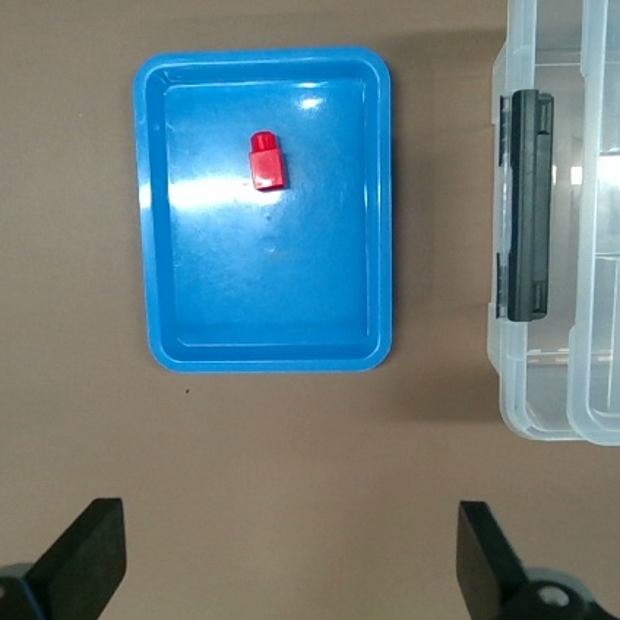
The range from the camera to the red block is 57.8 cm.
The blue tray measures 26.4 cm across.
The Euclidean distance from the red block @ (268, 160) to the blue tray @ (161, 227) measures 13.7 cm.
